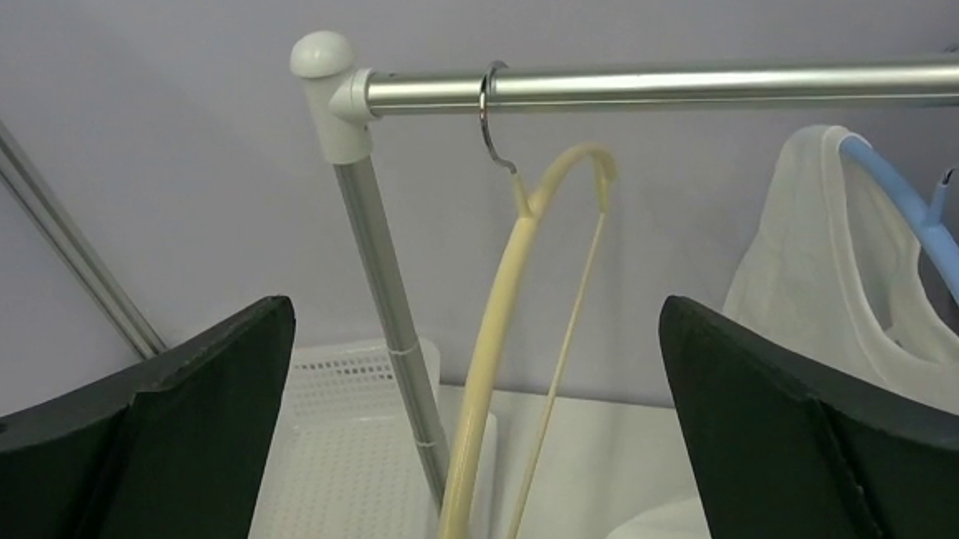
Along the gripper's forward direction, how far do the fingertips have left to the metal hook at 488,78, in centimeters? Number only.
15.2

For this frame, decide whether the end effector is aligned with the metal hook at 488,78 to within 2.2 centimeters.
no

